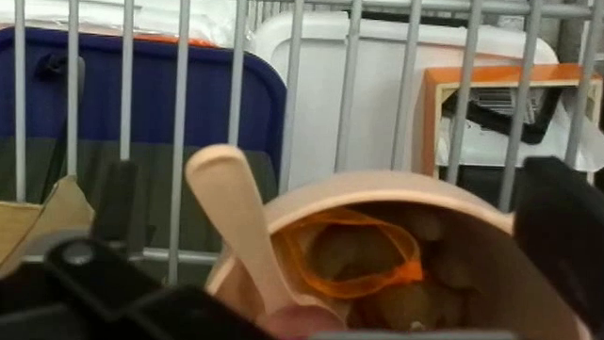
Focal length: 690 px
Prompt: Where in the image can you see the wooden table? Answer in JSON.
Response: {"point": null}

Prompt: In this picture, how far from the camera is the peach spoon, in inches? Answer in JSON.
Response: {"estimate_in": 7.3}

